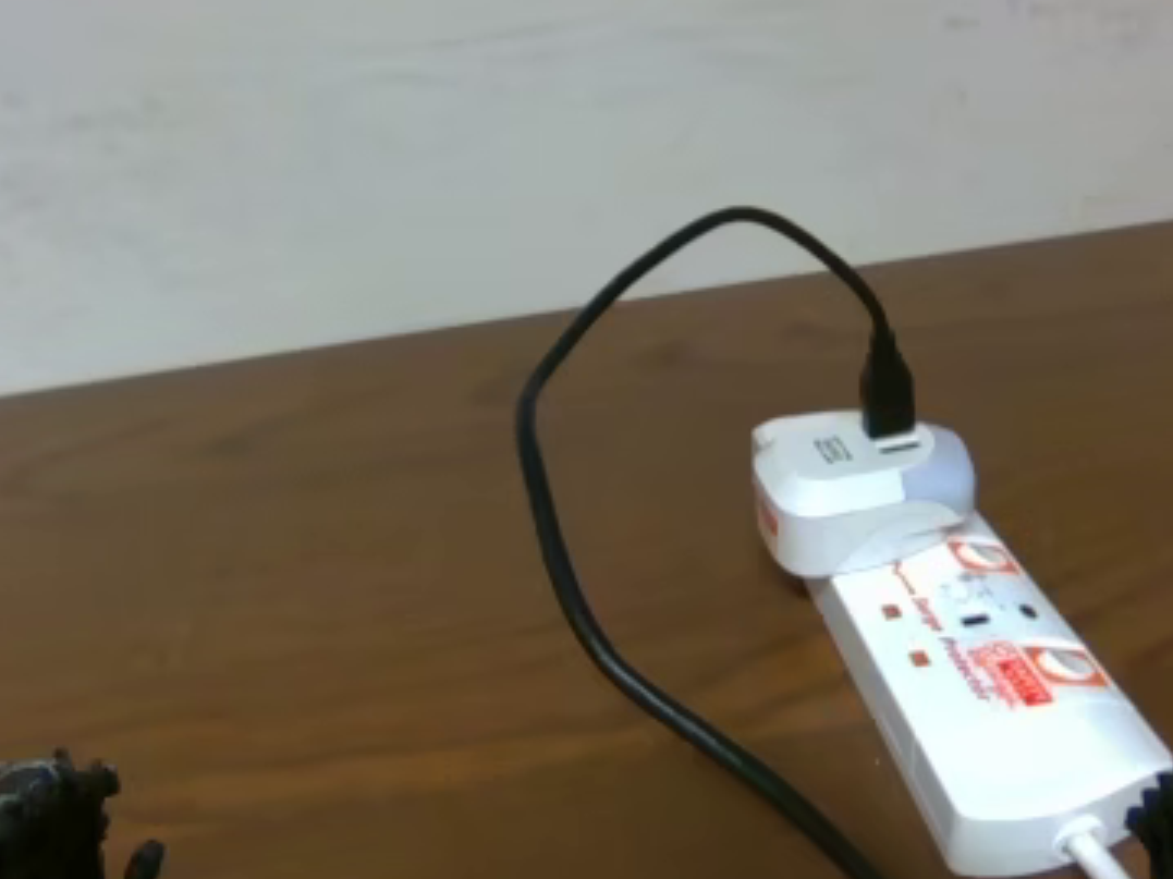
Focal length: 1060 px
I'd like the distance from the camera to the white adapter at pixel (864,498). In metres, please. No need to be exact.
0.34
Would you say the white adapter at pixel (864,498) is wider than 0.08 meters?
no
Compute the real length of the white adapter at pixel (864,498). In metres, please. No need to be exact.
0.07
